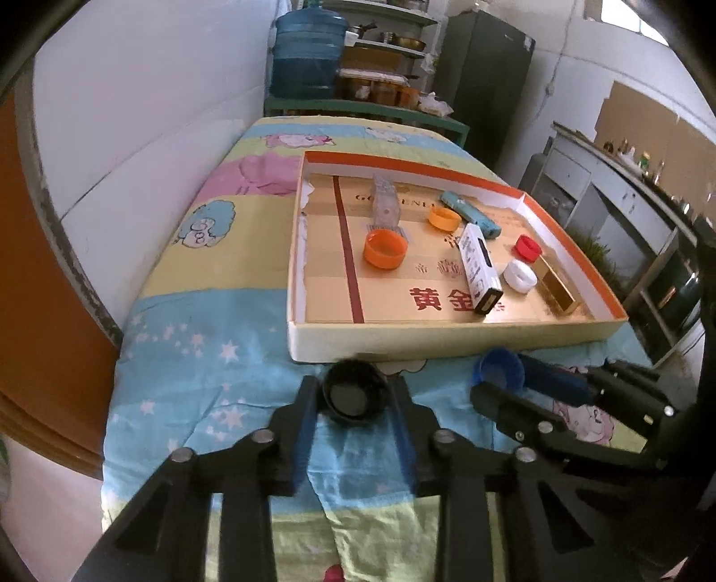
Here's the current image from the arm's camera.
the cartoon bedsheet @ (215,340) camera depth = 13.4 cm.
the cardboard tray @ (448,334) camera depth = 12.7 cm.
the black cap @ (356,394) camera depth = 12.5 cm.
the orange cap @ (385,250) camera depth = 19.2 cm.
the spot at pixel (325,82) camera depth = 74.1 cm.
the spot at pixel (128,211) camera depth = 13.6 cm.
